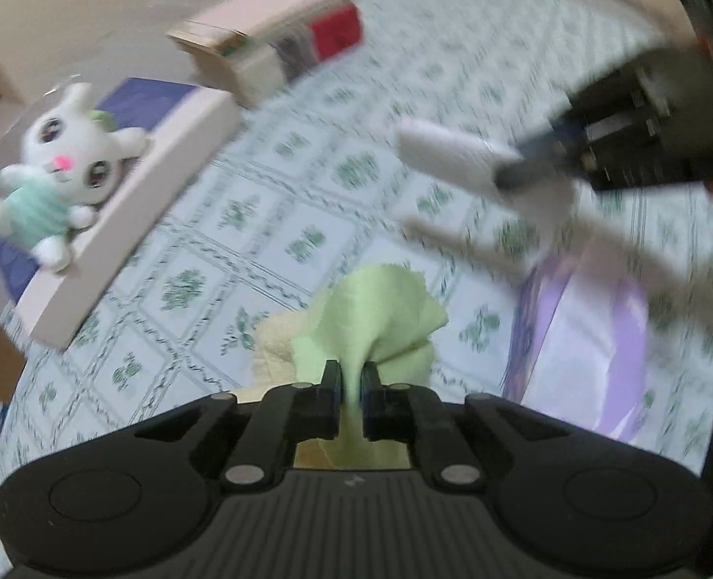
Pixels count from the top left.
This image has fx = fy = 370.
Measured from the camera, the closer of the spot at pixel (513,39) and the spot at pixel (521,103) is the spot at pixel (521,103).
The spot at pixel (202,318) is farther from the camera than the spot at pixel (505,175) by 12.5 cm.
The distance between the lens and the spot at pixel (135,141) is 32.8 cm.
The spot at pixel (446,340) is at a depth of 29.2 cm.
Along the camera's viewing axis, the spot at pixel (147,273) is 34.7 cm out.
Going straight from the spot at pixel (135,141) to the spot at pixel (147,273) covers 14.8 cm.
